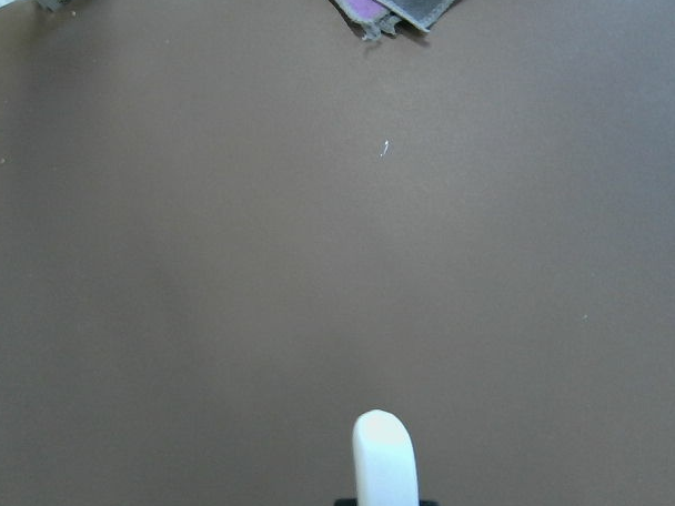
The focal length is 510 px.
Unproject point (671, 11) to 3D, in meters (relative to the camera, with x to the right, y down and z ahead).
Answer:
(0.201, -0.146, 0.305)

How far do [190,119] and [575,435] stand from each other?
29.2 centimetres

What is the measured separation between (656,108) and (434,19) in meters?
0.14

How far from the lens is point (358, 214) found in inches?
11.84

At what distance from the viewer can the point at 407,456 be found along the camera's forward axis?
12.9 centimetres

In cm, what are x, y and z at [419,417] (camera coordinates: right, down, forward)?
(4.2, 8.4, 26.2)

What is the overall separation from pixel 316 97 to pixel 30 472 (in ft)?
0.91

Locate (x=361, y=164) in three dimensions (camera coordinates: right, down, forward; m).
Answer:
(0.014, -0.053, 0.310)

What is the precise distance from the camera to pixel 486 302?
0.27m

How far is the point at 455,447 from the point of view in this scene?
0.839ft

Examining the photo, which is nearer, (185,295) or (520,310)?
(520,310)

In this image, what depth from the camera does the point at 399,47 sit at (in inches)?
12.98

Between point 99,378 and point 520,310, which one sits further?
point 99,378

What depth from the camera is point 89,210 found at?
1.095 feet

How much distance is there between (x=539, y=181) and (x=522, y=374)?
108 mm

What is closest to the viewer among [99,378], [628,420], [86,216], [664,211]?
[628,420]

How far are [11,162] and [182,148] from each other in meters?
0.13

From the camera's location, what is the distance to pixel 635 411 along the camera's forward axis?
0.809ft

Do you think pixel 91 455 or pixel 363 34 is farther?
pixel 363 34

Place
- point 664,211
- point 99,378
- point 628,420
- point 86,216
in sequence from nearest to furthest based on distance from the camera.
1. point 628,420
2. point 664,211
3. point 99,378
4. point 86,216

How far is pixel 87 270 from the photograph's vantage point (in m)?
0.32

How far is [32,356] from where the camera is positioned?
0.31 meters

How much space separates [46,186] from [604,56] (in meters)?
0.36
